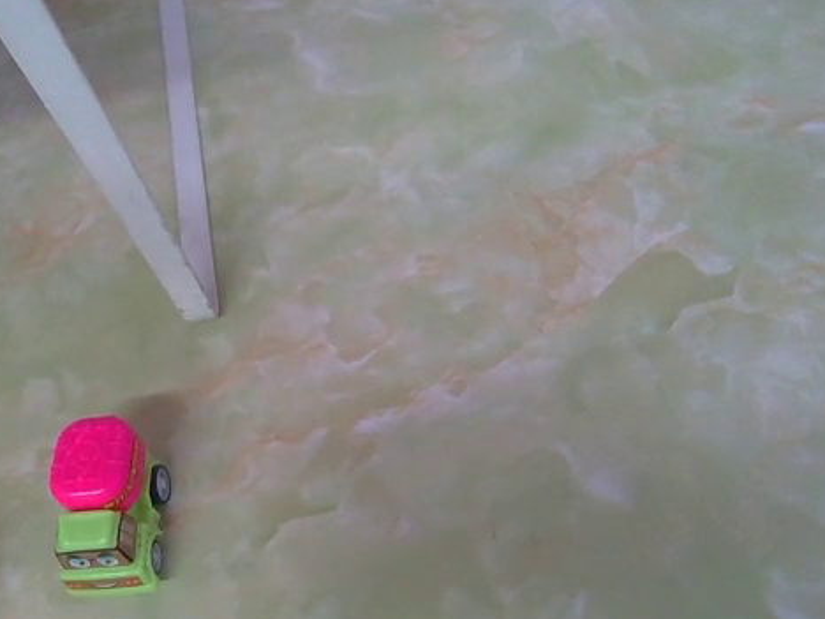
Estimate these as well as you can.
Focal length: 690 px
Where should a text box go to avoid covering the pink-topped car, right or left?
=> right
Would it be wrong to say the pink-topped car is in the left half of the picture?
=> no
